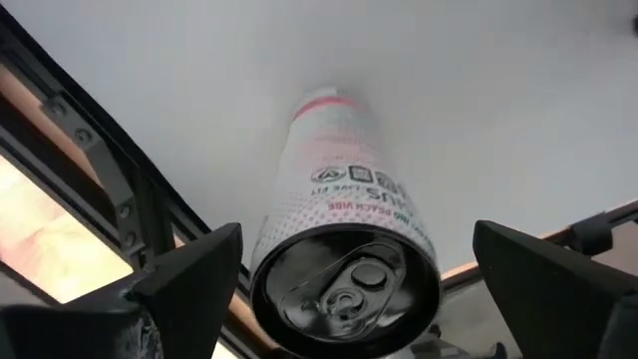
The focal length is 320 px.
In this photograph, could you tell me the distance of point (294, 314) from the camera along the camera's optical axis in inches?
3.79

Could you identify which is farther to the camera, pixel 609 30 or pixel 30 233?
pixel 30 233

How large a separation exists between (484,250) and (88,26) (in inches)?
8.55

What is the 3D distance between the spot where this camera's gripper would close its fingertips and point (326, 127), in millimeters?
55

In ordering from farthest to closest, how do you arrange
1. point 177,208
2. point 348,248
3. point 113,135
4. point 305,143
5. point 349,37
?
point 177,208 → point 113,135 → point 349,37 → point 305,143 → point 348,248

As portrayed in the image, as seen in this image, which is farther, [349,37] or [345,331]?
[349,37]

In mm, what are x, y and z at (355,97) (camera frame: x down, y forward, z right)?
(-51, 192, 20)

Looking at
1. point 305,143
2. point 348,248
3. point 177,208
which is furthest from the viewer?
point 177,208

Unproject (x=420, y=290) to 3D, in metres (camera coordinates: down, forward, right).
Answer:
(0.031, 0.092, 0.028)

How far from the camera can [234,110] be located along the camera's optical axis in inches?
7.66

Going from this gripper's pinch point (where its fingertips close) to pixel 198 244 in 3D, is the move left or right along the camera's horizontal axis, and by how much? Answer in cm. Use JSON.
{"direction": "left", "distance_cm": 4.3}

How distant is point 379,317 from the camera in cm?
9.7

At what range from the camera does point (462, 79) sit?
0.621 ft

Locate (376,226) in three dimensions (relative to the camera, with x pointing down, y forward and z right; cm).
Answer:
(1.1, 8.2, 1.4)

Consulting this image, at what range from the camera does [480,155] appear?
21.2 cm

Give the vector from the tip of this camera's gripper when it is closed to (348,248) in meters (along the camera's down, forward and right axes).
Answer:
(-0.001, -0.023, -0.003)

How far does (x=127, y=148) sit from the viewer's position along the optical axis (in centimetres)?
20.2

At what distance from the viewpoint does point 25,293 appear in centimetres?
26.7

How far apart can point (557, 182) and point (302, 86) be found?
0.19 meters

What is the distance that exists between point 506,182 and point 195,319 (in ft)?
0.71

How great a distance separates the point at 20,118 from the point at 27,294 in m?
0.17

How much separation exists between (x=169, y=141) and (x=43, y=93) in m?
0.07

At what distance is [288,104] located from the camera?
193 millimetres

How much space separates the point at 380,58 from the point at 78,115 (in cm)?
17.8

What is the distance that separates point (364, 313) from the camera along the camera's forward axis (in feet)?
0.31

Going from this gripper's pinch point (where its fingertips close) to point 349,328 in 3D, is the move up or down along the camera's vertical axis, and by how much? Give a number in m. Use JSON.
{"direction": "down", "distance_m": 0.025}

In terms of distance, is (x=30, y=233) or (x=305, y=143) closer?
(x=305, y=143)
